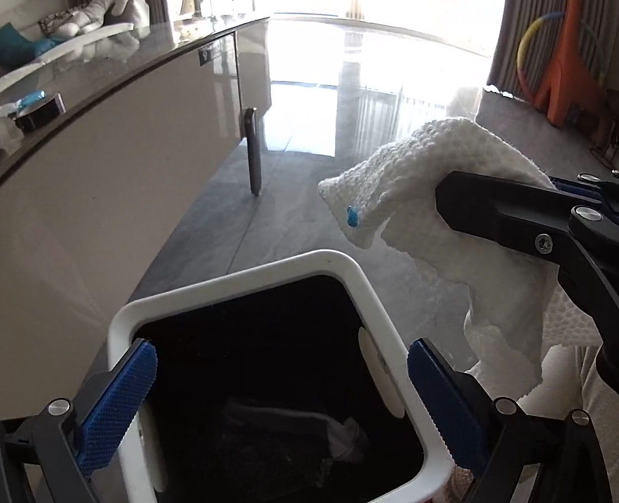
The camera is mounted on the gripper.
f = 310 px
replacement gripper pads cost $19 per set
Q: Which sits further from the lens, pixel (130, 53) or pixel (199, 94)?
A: pixel (199, 94)
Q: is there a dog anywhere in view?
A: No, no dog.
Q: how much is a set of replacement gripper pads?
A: A set costs $19.
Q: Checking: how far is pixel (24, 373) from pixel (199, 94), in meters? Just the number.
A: 0.431
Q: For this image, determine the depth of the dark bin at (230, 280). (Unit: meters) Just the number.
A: 0.230
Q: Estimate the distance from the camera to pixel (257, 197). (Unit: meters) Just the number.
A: 0.736
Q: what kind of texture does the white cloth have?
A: It has a bumpy, dimpled texture.
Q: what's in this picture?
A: A gripper holds a textured white cloth or paper towel near an open white-rimmed bin, with a cabinet and a shiny grey floor behind.
